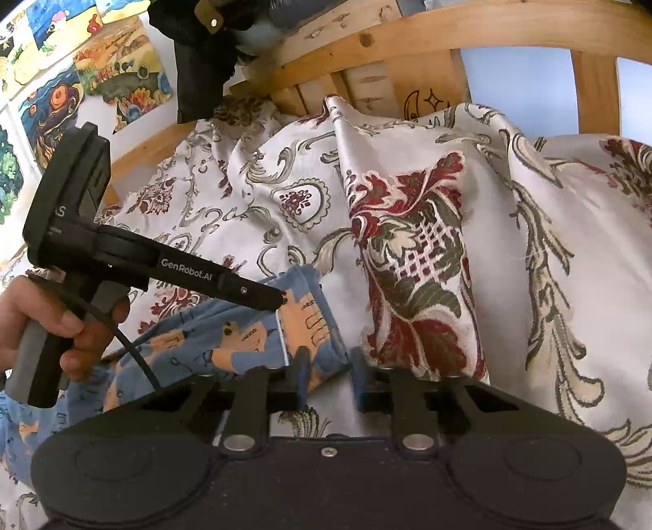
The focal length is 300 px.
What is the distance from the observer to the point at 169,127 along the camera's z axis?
2.586 ft

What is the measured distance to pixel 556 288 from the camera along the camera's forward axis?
0.094 metres

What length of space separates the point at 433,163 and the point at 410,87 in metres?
0.248

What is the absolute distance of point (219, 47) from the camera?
527 millimetres

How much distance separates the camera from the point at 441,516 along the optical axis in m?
0.034

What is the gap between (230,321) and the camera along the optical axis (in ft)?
0.819

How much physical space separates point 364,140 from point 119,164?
2.862 feet

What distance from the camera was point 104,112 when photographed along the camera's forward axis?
0.700 m

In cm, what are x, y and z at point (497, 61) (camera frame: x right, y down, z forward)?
(18.2, -22.3, 23.4)

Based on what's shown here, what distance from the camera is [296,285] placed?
0.797ft

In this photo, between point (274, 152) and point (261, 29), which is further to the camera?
point (261, 29)

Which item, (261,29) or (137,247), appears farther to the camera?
(261,29)

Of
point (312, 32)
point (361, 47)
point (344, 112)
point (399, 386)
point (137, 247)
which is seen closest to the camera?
point (399, 386)

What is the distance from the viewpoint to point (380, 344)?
0.485 ft

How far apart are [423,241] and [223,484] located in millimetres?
126

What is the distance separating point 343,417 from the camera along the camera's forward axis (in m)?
0.147

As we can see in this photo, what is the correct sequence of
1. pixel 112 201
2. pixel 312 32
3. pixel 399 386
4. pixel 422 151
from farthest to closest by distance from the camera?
pixel 112 201 > pixel 312 32 > pixel 422 151 > pixel 399 386

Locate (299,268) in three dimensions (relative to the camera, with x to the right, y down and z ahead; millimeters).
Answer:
(-22, 3, 254)

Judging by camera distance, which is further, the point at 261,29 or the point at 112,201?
the point at 112,201

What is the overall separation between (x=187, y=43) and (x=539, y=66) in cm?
66.3

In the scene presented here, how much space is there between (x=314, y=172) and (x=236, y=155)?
7.88 inches

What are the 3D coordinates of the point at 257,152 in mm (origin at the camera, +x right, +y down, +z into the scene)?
(-108, -177, 446)

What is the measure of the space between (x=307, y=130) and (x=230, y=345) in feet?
0.879
